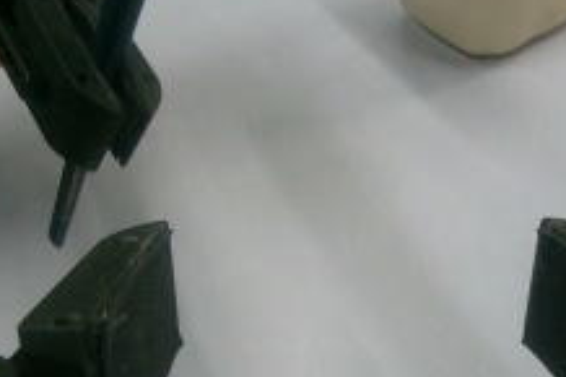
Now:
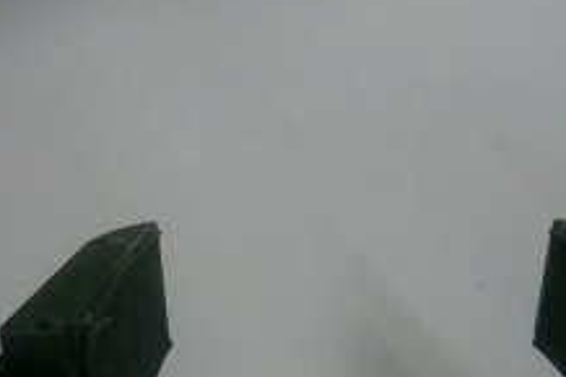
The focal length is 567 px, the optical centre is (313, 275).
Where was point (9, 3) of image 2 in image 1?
[136, 165]
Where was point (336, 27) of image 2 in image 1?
[517, 246]
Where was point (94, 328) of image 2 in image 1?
on the gripper
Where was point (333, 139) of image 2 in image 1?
out of view
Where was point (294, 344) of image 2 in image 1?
out of view
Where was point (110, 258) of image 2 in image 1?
on the gripper
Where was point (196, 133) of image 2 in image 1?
out of view
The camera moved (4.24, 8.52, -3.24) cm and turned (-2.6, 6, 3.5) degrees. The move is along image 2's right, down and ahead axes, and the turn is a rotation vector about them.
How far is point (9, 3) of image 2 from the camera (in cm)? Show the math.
Same point in image 1: (136, 165)
Lens distortion: small
Without the rotation = (136, 165) rotated by (2.6, -6, -3.5) degrees = (59, 146)
Disparity in y = 146 - 3 = 143 px
Pixels from centre = 146 - 275 = -129 px
Depth = (focal length · move down - pixels from centre · move ahead) / disparity = (567 · 8.52 - (-129) · (-3.24)) / 143 = (4830.84 - 417.96) / 143 = 4412.88 / 143 = 30.9 cm
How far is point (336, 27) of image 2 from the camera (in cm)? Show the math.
Same point in image 1: (517, 246)
Lens distortion: small
Without the rotation = (517, 246) rotated by (2.6, -6, -3.5) degrees = (450, 211)
Disparity in y = 211 - 27 = 184 px
Pixels from centre = 211 - 275 = -64 px
Depth = (focal length · move down - pixels from centre · move ahead) / disparity = (567 · 8.52 - (-64) · (-3.24)) / 184 = (4830.84 - 207.36) / 184 = 4623.48 / 184 = 25.1 cm
